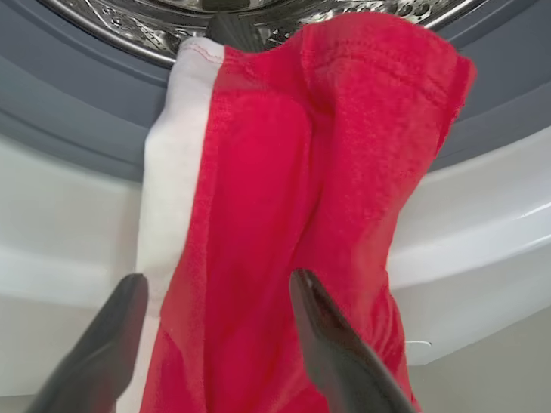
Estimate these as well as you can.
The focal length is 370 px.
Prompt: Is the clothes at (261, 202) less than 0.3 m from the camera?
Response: Yes.

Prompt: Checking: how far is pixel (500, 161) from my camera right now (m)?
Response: 0.185 m.

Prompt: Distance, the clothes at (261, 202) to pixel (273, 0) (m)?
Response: 0.347 m.

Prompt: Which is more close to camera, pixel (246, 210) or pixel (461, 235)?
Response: Pixel (246, 210).

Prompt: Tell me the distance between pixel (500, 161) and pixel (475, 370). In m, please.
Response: 0.383 m.

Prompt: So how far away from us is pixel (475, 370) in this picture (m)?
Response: 0.468 m.

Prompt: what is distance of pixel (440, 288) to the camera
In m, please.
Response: 0.250 m.

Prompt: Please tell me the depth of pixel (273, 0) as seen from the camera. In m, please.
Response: 0.405 m.

